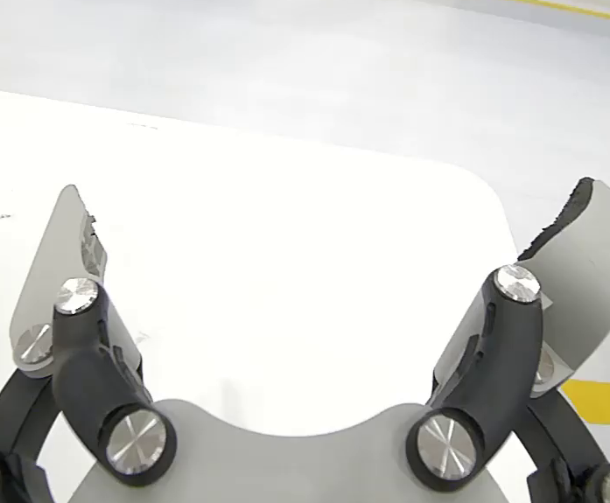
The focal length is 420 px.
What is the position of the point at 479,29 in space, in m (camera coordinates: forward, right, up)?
(1.986, 0.874, 1.110)

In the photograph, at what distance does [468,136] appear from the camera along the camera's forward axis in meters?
1.502

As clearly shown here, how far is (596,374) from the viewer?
1.101 metres

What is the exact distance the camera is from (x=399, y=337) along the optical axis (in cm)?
32.4

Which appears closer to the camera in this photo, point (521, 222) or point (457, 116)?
point (521, 222)

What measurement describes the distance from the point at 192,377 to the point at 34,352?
21.2 centimetres

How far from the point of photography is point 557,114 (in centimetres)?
166.5

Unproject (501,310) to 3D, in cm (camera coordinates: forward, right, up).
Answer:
(8.2, 3.5, -1.2)

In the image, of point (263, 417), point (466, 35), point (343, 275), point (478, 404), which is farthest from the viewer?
point (466, 35)

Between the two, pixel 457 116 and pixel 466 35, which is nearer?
pixel 457 116

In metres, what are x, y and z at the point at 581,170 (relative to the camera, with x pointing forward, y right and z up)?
(1.491, 0.994, 0.275)

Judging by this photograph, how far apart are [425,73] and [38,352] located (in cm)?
183.3

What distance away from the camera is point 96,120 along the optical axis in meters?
0.402

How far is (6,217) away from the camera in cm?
33.5

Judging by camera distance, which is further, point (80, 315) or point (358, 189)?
point (358, 189)

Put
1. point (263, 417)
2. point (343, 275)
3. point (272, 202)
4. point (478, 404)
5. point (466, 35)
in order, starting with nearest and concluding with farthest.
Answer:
point (478, 404), point (263, 417), point (343, 275), point (272, 202), point (466, 35)

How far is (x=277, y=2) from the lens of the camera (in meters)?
1.844

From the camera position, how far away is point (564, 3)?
2361mm

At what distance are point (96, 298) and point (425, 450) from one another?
0.069 m

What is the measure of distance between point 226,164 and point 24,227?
16.6 centimetres

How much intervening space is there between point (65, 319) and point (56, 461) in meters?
0.213

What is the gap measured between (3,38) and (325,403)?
188.4 centimetres

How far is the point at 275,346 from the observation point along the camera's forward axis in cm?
30.9
